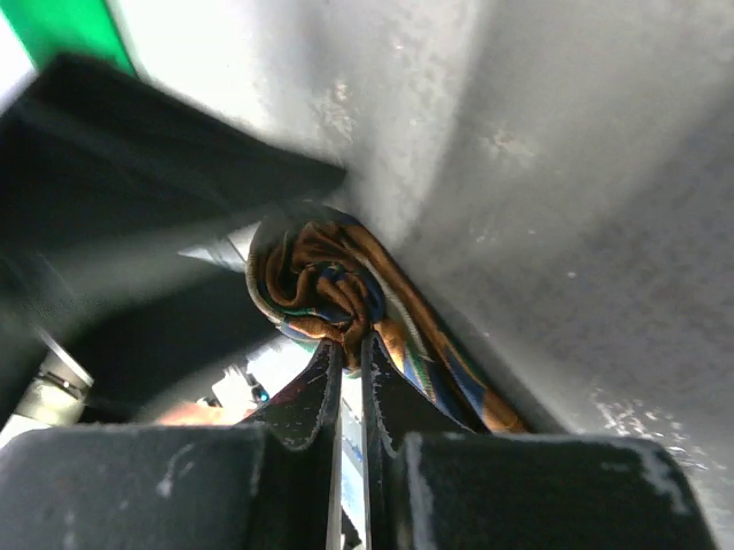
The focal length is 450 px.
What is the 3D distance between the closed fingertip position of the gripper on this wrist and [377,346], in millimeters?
24

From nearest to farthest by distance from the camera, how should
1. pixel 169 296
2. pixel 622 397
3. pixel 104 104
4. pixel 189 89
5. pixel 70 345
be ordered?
pixel 622 397
pixel 104 104
pixel 70 345
pixel 169 296
pixel 189 89

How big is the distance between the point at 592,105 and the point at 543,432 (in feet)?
0.28

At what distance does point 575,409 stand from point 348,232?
0.267 ft

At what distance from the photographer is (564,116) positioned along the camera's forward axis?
6.5 cm

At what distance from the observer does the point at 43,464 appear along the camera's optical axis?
0.03m

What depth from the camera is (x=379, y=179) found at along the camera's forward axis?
119 mm

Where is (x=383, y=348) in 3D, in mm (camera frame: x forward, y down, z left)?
(129, 20, -5)

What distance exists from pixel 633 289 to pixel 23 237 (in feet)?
0.37

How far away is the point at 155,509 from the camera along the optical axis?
3.1 centimetres

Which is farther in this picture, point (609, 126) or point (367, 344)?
point (367, 344)

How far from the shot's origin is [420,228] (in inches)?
4.50

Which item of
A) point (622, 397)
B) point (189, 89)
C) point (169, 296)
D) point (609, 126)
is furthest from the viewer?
point (189, 89)

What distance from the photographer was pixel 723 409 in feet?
0.22

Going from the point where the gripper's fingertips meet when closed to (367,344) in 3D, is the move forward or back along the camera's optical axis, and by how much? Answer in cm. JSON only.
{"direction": "back", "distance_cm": 2.1}

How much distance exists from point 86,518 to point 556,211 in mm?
73

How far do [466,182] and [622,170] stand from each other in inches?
1.29

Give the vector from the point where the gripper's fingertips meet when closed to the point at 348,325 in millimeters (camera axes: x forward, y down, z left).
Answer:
(-4, -5, 2)

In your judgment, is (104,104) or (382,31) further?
(104,104)

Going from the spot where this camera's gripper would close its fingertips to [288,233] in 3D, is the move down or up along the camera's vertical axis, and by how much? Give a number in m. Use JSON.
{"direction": "up", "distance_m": 0.036}

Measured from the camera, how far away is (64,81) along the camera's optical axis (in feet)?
0.35

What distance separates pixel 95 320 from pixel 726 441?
0.17m

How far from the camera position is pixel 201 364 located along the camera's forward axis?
0.15 m

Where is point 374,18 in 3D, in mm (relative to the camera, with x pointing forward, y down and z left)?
(88, -52, -2)

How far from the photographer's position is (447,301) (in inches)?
4.78

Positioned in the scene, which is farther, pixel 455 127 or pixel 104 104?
pixel 104 104

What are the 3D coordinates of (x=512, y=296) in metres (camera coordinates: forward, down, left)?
(0.097, 0.004, -0.031)
